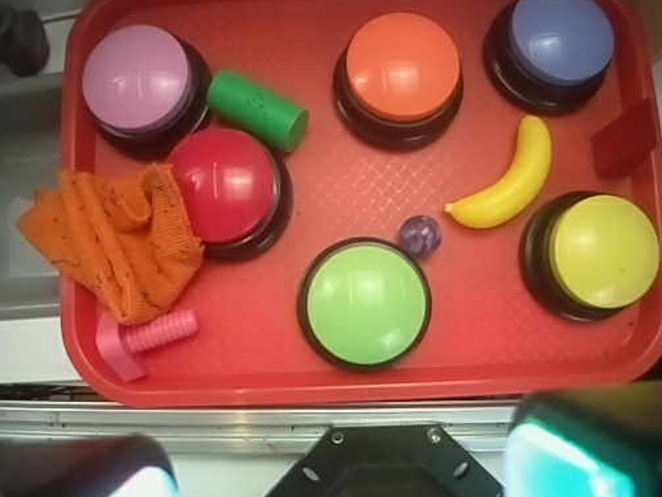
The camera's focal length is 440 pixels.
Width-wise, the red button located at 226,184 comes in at 5.7 cm.
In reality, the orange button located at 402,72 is 7.1 cm wide.
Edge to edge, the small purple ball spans 2.5 cm.
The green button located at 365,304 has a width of 8.2 cm.
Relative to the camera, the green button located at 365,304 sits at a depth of 26.2 cm.
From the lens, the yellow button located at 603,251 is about 26.2 cm away.
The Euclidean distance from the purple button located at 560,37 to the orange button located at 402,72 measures 11.0 cm.
